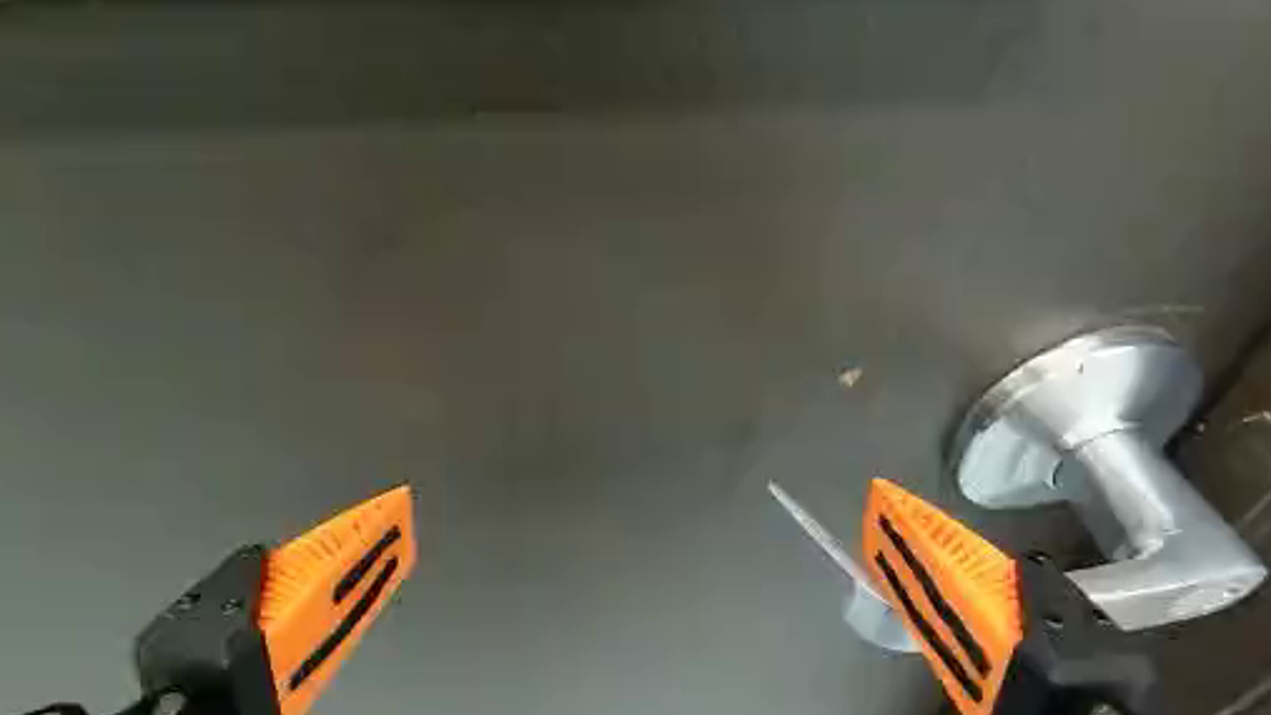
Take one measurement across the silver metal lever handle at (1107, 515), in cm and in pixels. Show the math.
True size ≈ 8.6 cm
Opposite edges: (1050, 347), (1145, 627)
Apparent size = √((1145 - 1050)² + (627 - 347)²) = 296 px
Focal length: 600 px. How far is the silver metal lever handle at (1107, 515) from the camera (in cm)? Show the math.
Depth = focal length × true size / apparent size = 600 × 8.6 / 296 = 17.4 cm
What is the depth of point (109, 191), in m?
0.130
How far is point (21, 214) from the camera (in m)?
0.131
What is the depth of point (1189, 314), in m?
0.194
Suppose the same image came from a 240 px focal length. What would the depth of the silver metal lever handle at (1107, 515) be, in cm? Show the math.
Depth = focal length × true size / apparent size = 240 × 8.6 / 296 = 7.0 cm
